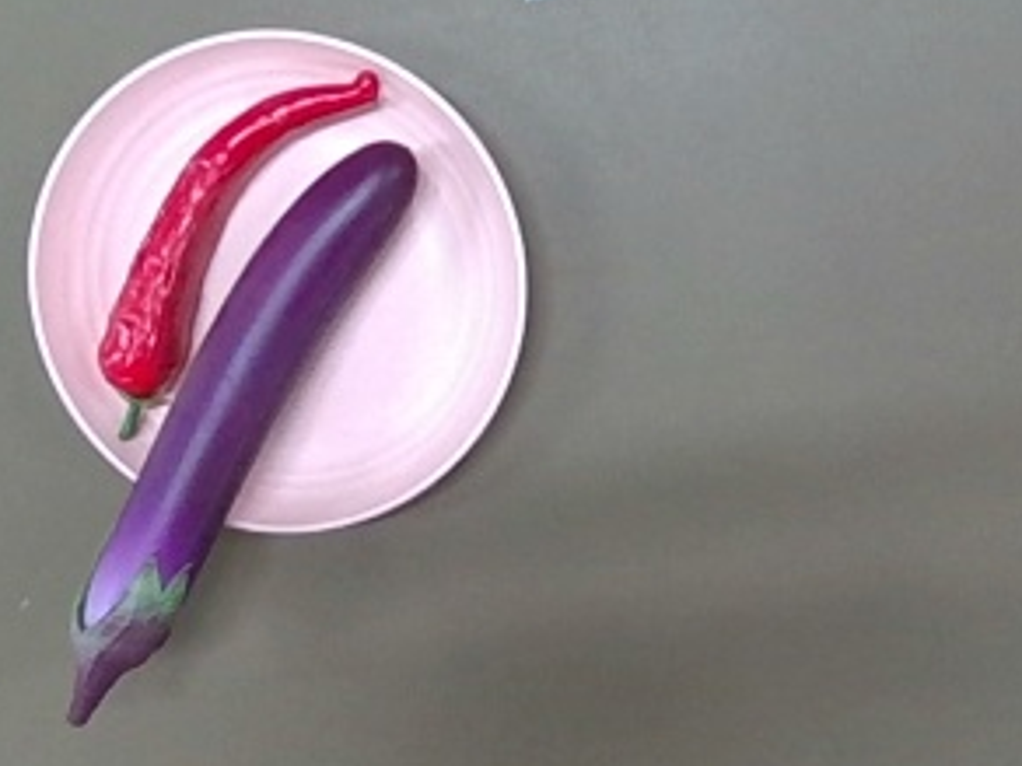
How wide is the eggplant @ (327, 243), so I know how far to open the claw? 3.7 centimetres
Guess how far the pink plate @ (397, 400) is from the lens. 55.7 centimetres
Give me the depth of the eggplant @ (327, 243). 51.2 centimetres
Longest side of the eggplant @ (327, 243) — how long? 23.5 centimetres
